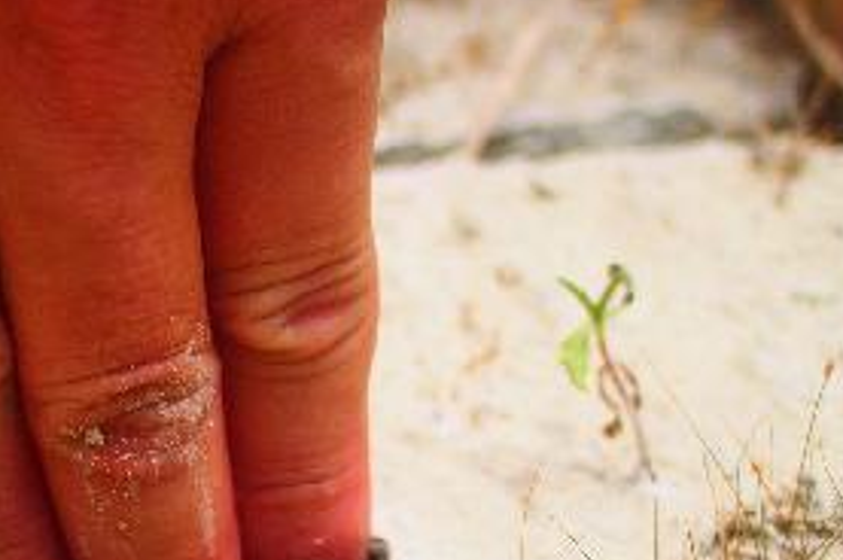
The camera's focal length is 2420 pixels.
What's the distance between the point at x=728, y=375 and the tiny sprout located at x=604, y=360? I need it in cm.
2.3 cm
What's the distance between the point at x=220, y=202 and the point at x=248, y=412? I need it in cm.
2.4 cm
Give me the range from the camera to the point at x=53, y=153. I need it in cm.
21.5 cm
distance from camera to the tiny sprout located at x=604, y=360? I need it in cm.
26.7 cm
